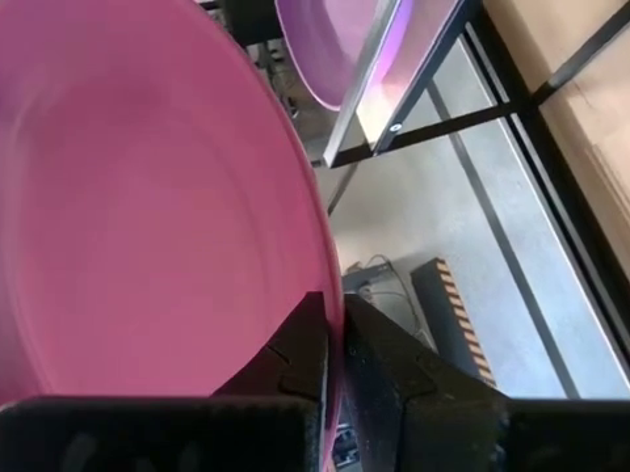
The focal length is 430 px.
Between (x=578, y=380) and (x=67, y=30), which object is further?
(x=578, y=380)

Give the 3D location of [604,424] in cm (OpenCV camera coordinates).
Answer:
(2.5, 1.6, 3.7)

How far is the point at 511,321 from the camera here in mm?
1940

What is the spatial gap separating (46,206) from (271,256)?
109 mm

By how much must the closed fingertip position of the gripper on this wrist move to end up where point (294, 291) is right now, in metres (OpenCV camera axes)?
(-0.012, -0.004, 0.014)

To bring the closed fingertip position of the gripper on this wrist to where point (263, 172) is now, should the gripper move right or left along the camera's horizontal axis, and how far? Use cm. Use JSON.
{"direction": "left", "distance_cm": 2.1}

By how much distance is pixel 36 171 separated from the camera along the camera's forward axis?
169 mm

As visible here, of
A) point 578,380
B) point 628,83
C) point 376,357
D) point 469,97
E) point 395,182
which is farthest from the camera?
point 395,182

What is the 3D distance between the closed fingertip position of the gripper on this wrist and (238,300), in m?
0.046

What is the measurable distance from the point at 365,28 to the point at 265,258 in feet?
0.625

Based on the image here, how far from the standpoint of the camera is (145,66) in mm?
130

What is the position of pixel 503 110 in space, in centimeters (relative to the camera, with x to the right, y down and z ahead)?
(14.8, -9.9, 34.0)

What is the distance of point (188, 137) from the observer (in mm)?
137

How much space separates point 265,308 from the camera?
13.6 centimetres

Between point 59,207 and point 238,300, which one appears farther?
point 59,207

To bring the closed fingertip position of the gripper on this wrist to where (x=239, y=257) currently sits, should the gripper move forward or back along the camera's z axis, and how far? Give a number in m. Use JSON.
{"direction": "forward", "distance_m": 0.030}

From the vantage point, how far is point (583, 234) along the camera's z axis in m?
0.317

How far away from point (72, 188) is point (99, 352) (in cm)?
6.8

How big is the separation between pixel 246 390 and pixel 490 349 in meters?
2.351

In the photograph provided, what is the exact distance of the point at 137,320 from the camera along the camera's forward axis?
0.163 m

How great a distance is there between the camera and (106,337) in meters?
0.169

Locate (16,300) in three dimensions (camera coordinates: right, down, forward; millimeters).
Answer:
(-132, 29, 181)

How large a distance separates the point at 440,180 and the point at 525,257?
619 millimetres

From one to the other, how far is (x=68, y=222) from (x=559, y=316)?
1.821 metres

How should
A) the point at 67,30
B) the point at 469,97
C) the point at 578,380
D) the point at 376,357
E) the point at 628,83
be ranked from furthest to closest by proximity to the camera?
the point at 578,380 > the point at 469,97 > the point at 628,83 > the point at 67,30 > the point at 376,357

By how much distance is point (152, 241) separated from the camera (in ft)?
0.514

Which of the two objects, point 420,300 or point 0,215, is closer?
point 0,215
